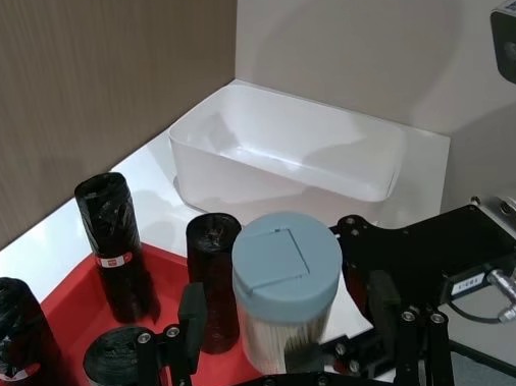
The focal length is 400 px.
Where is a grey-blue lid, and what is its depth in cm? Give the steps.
Pixel: (286, 253)
Endpoints: (287, 212), (287, 322)
Span in the image = 322 - 212 = 110 px
Real span ≈ 5.0 cm
Depth = focal length * real span / span in the image = 400 * 5.0 / 110 = 18.2 cm
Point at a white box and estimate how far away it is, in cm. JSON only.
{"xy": [259, 151], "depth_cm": 70.0}
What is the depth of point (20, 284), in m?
0.28
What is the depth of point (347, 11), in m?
0.77
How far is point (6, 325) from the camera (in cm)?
26.3
